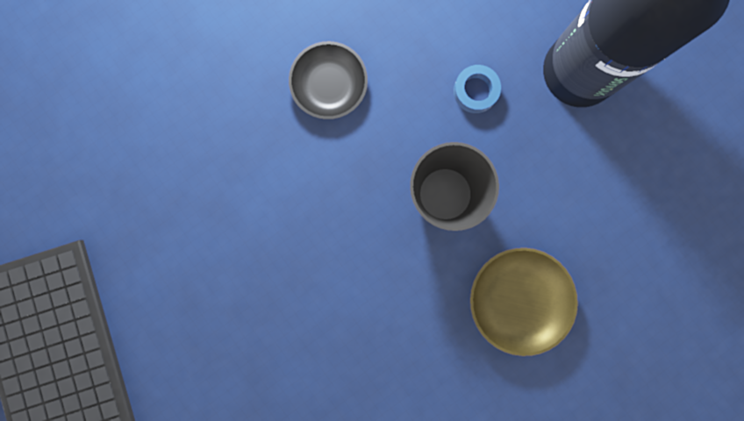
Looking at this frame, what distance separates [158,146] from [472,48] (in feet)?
1.246

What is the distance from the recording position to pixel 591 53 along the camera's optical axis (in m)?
0.597

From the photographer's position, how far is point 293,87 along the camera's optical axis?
720mm

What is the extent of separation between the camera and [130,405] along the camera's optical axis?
2.311 ft

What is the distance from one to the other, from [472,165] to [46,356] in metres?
0.508

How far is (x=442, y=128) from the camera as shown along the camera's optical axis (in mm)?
732

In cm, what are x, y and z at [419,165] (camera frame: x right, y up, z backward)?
(4.9, 4.6, -64.8)

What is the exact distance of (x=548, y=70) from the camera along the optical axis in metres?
0.714

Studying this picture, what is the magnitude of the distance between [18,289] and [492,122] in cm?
56.2

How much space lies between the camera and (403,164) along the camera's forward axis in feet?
2.390

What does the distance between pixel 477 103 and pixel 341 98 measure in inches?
6.08

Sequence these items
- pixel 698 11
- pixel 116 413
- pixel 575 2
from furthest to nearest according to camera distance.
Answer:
pixel 575 2
pixel 116 413
pixel 698 11

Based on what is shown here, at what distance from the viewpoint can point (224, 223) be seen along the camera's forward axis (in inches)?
28.49

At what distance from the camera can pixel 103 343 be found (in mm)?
700

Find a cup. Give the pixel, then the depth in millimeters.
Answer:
(454, 186), 723 millimeters

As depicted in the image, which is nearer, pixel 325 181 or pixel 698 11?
pixel 698 11

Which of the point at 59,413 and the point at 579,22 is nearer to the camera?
the point at 579,22

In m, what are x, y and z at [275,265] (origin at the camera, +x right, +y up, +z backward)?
(-0.109, -0.062, -0.720)
